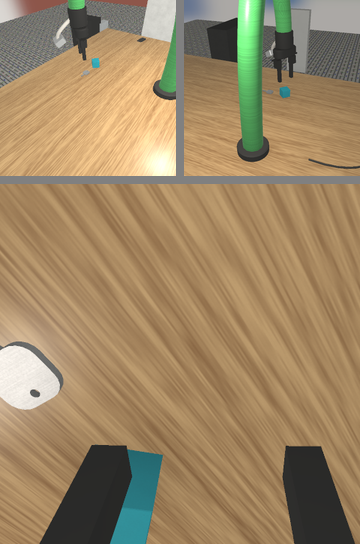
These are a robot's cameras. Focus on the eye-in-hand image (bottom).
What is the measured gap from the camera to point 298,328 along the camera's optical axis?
126 mm

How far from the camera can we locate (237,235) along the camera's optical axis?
0.368 ft

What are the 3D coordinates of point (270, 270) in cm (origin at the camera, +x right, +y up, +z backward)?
(3.2, 3.3, -11.6)

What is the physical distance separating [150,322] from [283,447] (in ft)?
0.281

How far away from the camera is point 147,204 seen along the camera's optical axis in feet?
0.363

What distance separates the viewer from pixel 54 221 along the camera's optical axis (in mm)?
117

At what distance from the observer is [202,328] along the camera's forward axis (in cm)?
13.0

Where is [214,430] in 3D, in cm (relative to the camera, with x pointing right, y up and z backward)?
(1.6, -3.0, -15.4)

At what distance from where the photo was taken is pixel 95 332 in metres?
0.135

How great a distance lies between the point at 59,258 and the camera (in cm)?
12.2

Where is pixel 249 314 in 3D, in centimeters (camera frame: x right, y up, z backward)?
(2.7, 1.8, -12.5)

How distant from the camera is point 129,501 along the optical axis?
13.9 centimetres

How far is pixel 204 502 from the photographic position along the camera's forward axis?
178mm
